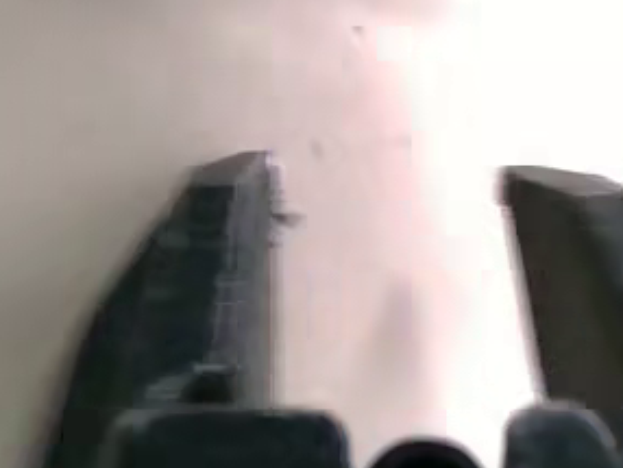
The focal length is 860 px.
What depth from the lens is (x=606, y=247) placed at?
7.9 cm

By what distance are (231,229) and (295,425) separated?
0.029 meters

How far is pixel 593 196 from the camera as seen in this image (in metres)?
0.088

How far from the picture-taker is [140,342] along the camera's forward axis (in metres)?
0.071

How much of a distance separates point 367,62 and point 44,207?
68 millimetres

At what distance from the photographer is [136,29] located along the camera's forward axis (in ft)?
0.333

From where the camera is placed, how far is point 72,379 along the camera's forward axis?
2.83 inches

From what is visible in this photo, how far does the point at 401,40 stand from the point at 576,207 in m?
0.068

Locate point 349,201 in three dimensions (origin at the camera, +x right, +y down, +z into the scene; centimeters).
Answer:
(0.6, -0.5, 12.4)

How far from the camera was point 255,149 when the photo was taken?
0.372 feet

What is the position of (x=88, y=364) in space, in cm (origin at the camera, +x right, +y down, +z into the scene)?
(-1.8, 1.1, 7.2)

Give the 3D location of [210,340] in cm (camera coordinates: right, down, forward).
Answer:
(-0.8, 0.8, 7.0)

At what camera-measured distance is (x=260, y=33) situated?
120 millimetres

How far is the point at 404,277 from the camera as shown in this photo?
0.424 ft

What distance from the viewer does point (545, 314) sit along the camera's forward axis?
0.329 feet
